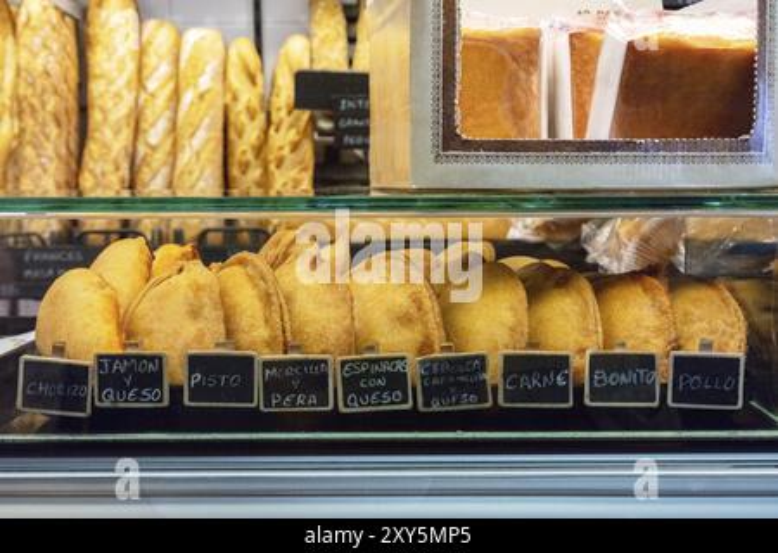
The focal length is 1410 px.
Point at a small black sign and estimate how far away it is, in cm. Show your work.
Pixel: (706, 381)
Opposite edges: (671, 381), (744, 382)
Span in pixels = sqrt((744 - 671)**2 + (382 - 381)**2) = 73 px
Physical span ~ 7.3 cm
Depth = focal length * physical span / span in pixels = 1410 * 7.3 / 73 = 141.0 cm
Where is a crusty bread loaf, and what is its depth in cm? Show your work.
Pixel: (158, 109)
Opposite edges: (154, 196), (161, 21)
Span in pixels = sqrt((161 - 154)**2 + (196 - 21)**2) = 175 px
Physical span ~ 30.2 cm
Depth = focal length * physical span / span in pixels = 1410 * 30.2 / 175 = 243.3 cm
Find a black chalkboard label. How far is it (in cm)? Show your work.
Pixel: (374, 384)
Opposite edges: (337, 384), (410, 384)
Span in pixels = 410 - 337 = 73 px
Physical span ~ 7.3 cm
Depth = focal length * physical span / span in pixels = 1410 * 7.3 / 73 = 141.0 cm
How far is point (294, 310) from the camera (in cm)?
145.6
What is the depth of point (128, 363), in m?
1.412
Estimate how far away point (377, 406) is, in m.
1.416
